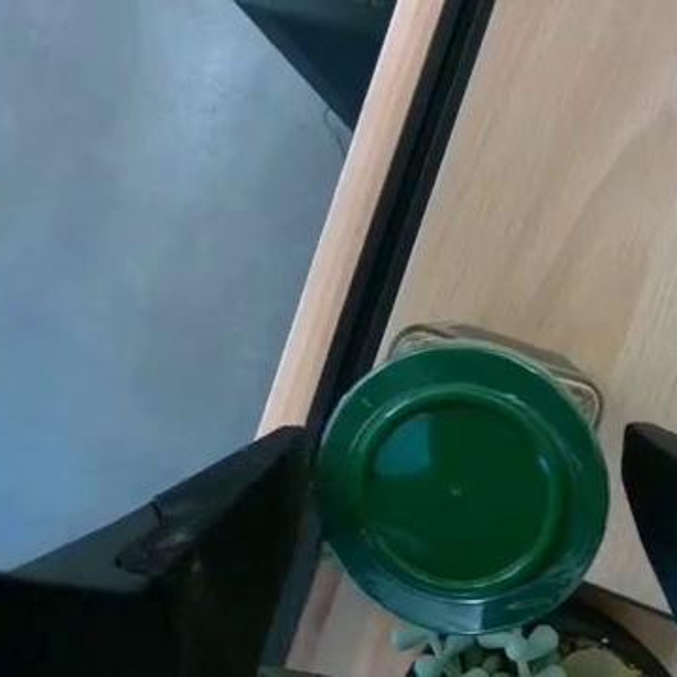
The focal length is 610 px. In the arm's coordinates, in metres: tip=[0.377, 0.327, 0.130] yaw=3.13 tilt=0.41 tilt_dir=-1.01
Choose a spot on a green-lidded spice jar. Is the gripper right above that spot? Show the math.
Green-lidded spice jar: at (459, 491)
Spot straight below the gripper: (459, 450)
Gap right in the picture: about 0.003 m
Gap up in the picture: about -0.002 m
Picture right, in the arm's axes = (cos(yaw), sin(yaw)) = (cos(3.13), sin(3.13)) = (-1.000, 0.012)
Picture up, in the arm's axes = (-sin(yaw), cos(yaw)) = (-0.012, -1.000)
Move = gap right * picture right + gap up * picture up = 0.003 * (-1.000, 0.012) + (-0.002) * (-0.012, -1.000) = (-0.003, 0.002) m
New position = tip + move = (0.377, 0.327) + (-0.003, 0.002) = (0.374, 0.329) m
Length of the move = sqrt((-0.003)^2 + 0.002^2) = 0.004 m
Lined up (within 0.02 m)? 0.004 < 0.02, so yes
